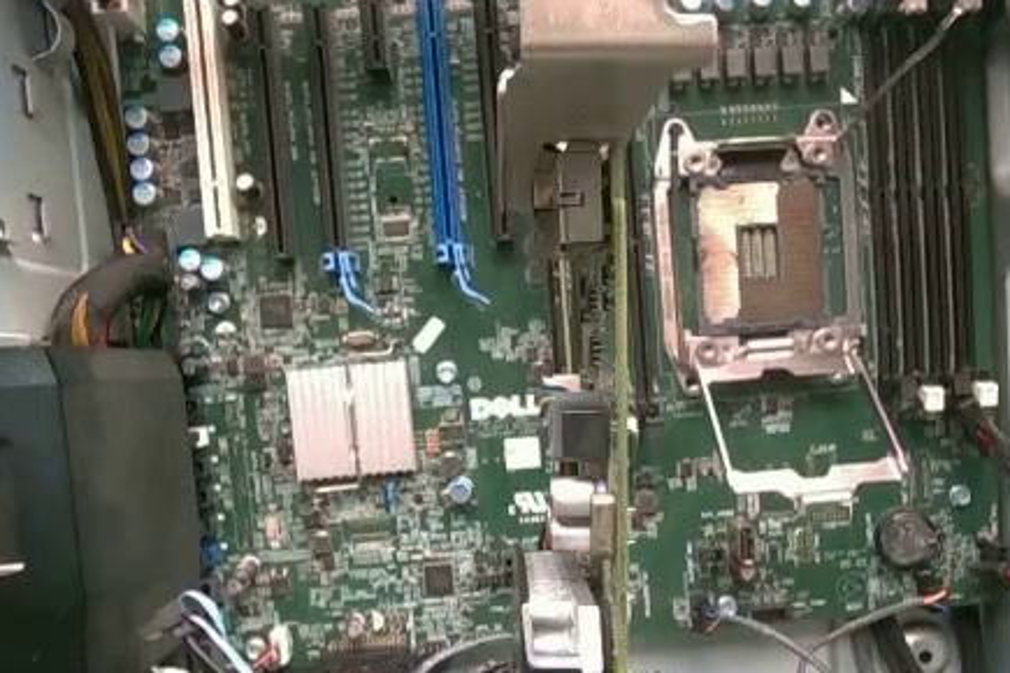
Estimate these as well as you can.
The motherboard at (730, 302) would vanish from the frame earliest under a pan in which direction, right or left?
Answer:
left
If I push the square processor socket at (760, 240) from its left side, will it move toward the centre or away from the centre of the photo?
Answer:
away from the centre
